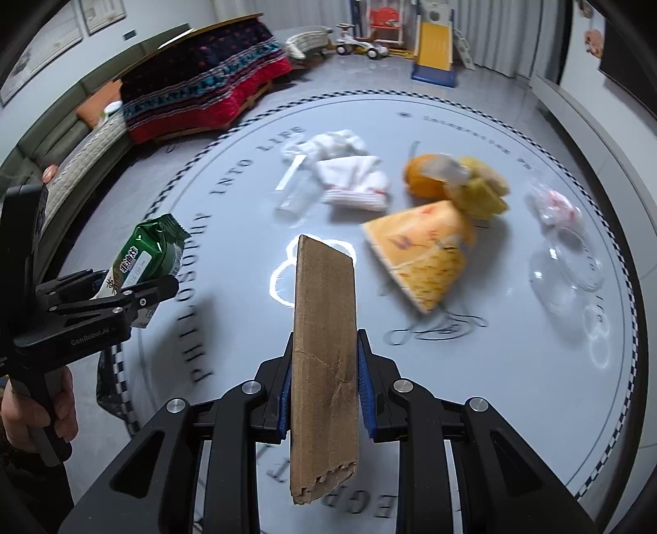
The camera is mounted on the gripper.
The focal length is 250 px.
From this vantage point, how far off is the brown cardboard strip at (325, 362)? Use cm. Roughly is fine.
10
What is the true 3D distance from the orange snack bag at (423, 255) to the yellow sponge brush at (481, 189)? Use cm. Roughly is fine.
8
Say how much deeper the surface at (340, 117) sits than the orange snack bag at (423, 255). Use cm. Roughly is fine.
18
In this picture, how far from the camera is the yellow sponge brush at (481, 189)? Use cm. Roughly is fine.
17
